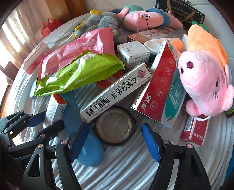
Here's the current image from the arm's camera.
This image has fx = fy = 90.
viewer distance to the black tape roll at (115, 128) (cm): 11.8
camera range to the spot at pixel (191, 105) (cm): 9.8
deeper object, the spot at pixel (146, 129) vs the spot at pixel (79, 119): spot at pixel (79, 119)
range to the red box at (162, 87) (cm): 9.4
